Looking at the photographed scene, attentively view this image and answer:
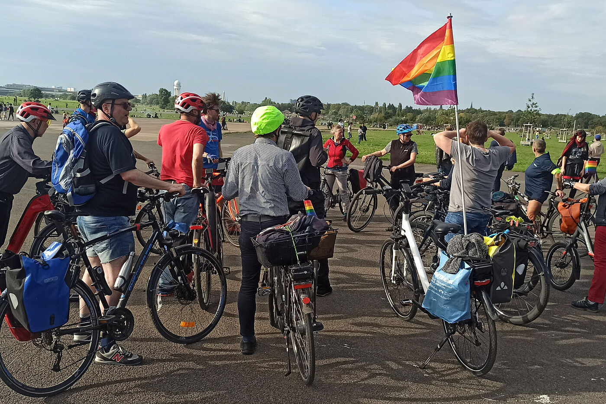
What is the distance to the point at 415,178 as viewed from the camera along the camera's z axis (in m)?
9.31

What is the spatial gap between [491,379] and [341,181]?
18.8ft

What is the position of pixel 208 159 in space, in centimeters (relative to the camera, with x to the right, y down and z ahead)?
(-128, -57, 672)

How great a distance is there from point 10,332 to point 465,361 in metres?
3.46

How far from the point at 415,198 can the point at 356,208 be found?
1.78 m

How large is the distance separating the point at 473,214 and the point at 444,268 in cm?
137

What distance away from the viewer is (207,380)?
379cm

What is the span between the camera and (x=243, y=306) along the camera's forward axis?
4125 millimetres

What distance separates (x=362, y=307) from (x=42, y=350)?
3130 millimetres

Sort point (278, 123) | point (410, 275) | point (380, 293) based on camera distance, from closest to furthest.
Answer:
point (278, 123) → point (410, 275) → point (380, 293)

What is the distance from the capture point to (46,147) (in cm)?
2244

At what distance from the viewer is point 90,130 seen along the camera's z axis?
3.75 metres

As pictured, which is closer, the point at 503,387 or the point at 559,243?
the point at 503,387

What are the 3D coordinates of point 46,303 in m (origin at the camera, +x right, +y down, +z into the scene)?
(-1.75, 0.70, 3.38)

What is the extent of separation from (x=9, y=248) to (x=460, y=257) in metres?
5.02

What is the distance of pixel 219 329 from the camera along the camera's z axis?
477 centimetres

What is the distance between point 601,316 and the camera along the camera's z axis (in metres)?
5.34

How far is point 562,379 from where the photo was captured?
396cm

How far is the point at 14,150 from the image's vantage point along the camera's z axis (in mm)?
5445

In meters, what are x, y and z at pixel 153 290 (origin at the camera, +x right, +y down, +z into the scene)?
(-1.25, 0.74, 4.11)

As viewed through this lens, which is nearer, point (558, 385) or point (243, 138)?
point (558, 385)

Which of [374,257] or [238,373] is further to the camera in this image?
[374,257]

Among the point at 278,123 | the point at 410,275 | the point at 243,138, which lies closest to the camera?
the point at 278,123
